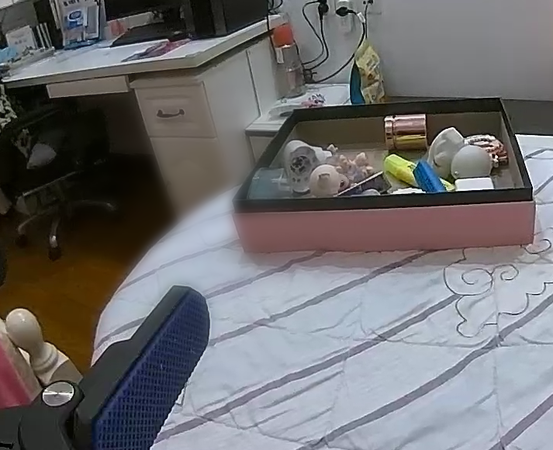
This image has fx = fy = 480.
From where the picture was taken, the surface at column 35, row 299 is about 1.75 m away.
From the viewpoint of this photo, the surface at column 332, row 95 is 1.58 m away.
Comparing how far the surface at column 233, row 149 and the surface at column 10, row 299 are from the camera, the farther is the surface at column 10, row 299.
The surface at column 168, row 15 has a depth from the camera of 1.81 m.
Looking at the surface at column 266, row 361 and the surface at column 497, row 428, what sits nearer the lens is the surface at column 497, row 428.
